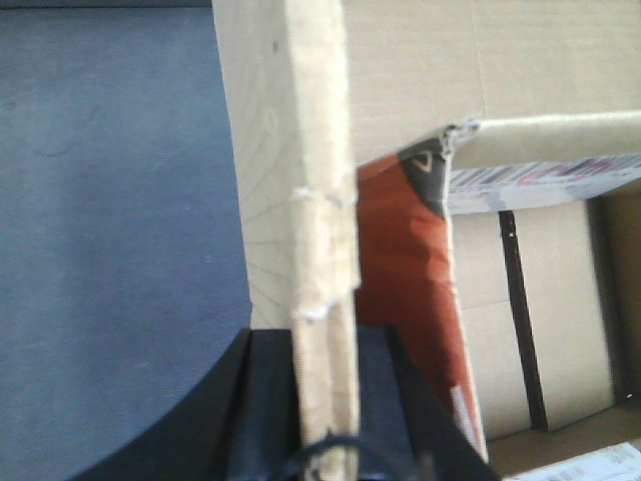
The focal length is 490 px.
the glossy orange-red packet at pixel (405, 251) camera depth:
135 millimetres.
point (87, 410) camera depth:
490 millimetres.
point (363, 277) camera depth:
161 millimetres.
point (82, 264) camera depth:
547 millimetres.
